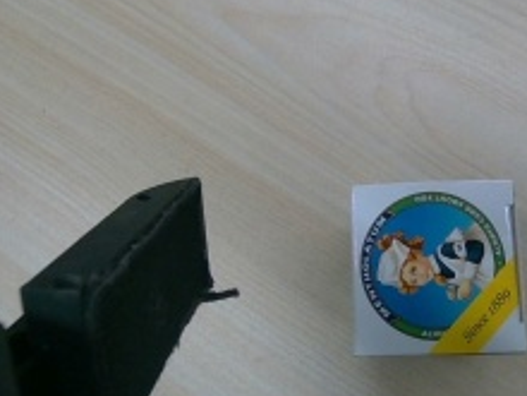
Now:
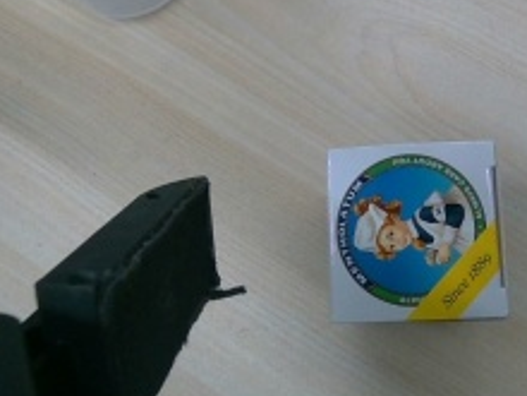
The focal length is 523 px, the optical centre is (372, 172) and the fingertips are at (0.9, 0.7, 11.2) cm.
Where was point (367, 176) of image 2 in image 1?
[390, 212]
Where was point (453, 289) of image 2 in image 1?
[474, 323]
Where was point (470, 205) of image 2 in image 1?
[490, 241]
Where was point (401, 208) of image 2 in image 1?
[423, 244]
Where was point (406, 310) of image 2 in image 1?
[428, 344]
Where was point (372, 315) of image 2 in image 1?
[394, 349]
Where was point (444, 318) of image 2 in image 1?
[464, 351]
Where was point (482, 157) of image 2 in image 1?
[501, 195]
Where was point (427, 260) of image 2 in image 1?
[448, 295]
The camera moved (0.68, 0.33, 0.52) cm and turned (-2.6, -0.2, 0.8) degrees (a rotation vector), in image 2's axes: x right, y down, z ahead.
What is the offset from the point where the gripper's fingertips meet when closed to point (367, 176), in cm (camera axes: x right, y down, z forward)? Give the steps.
In image 1: (390, 212)
Lens distortion: small
With the camera's turn undone = (390, 212) rotated by (2.6, 0.2, -0.8) degrees = (392, 188)
Shift in x = 392 - 367 = 25 px
Pixels from centre = 392 - 372 = 20 px
Depth = (focal length * move right - pixels from centre * move ahead) / shift = (523 * 0.68 - 20 * 0.52) / 25 = (355.64 - 10.4) / 25 = 345.24 / 25 = 13.8 cm
Right of the camera = (x - centre x) * depth / focal length = (367 - 372) * 13.8 / 523 = -0.1 cm
Down from the camera = (y - centre y) * depth / focal length = (176 - 172) * 13.8 / 523 = 0.1 cm
Offset = (right, down, depth) - fingertips = (-0.1, 0.1, 13.8) - (0.9, 0.7, 11.2) = (-1.0, -0.6, 2.6) cm
Between the fingers? no
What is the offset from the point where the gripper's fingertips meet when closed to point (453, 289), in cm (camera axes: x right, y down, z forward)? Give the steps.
In image 1: (474, 323)
Lens distortion: small
With the camera's turn undone = (474, 323) rotated by (2.6, 0.2, -0.8) degrees = (477, 296)
Shift in x = 477 - 453 = 24 px
Pixels from centre = 477 - 372 = 105 px
Depth = (focal length * move right - pixels from centre * move ahead) / shift = (523 * 0.68 - 105 * 0.52) / 24 = (355.64 - 54.6) / 24 = 301.04 / 24 = 12.5 cm
Right of the camera = (x - centre x) * depth / focal length = (453 - 372) * 12.5 / 523 = 1.9 cm
Down from the camera = (y - centre y) * depth / focal length = (289 - 172) * 12.5 / 523 = 2.8 cm
Offset = (right, down, depth) - fingertips = (1.9, 2.8, 12.5) - (0.9, 0.7, 11.2) = (1.0, 2.1, 1.3) cm
Between the fingers? no
